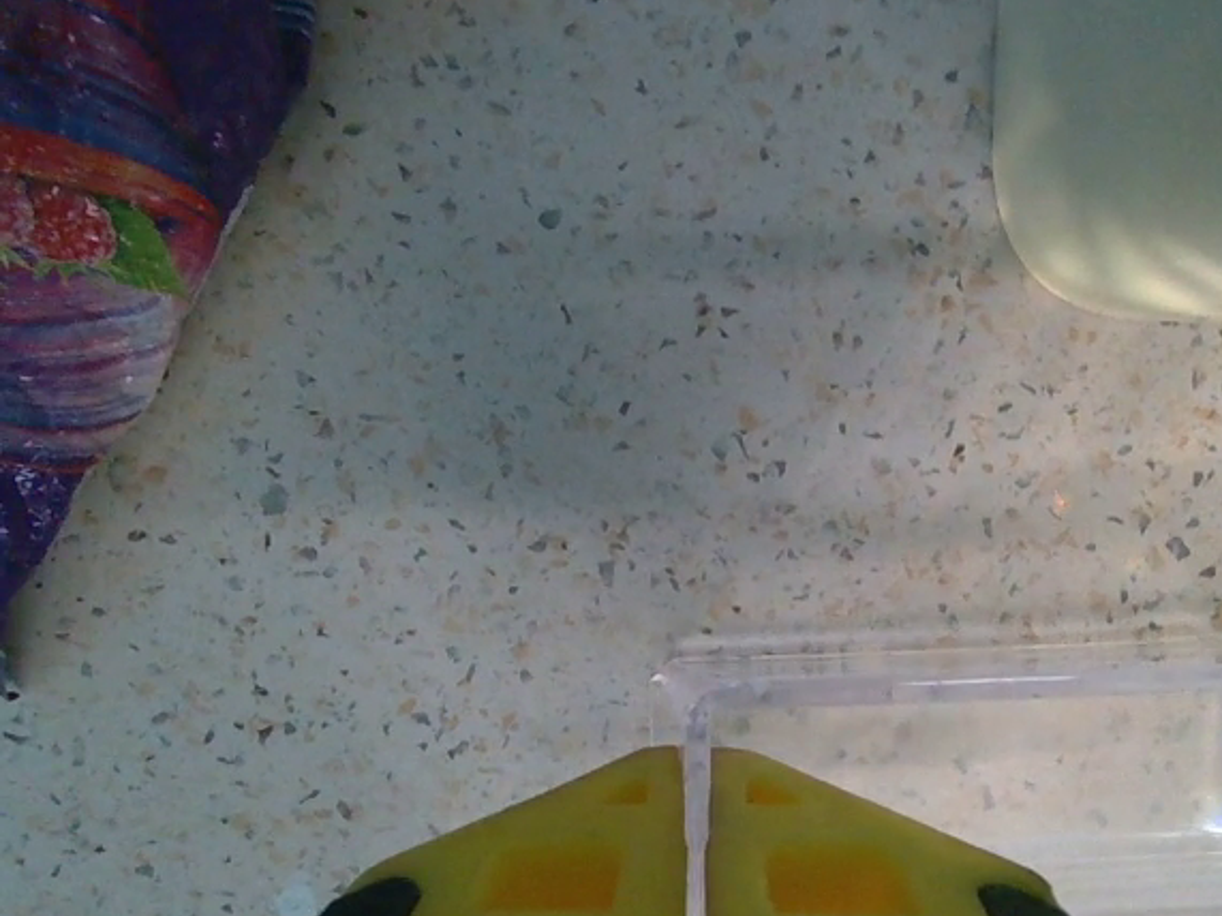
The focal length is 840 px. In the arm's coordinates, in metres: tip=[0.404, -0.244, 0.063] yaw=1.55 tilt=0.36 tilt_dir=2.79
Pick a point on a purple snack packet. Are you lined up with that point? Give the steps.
Purple snack packet: at (108, 257)
Spot straight below the gripper: (662, 653)
Gap right in the picture ≈ -0.074 m
Gap up in the picture ≈ 0.062 m
Picture right, in the arm's axes = (cos(yaw), sin(yaw)) = (cos(1.55), sin(1.55)) = (0.021, 1.000)
Picture up, in the arm's axes = (-sin(yaw), cos(yaw)) = (-1.000, 0.021)
Move = gap right × picture right + gap up × picture up = -0.074 × (0.021, 1.000) + 0.062 × (-1.000, 0.021) = (-0.064, -0.073) m
Goal = tip + move = (0.404, -0.244) + (-0.064, -0.073) = (0.340, -0.317) m
Length of the move = √((-0.064)² + (-0.073)²) = 0.097 m
Lined up (within 0.02 m)? 0.097 ≥ 0.02, so no
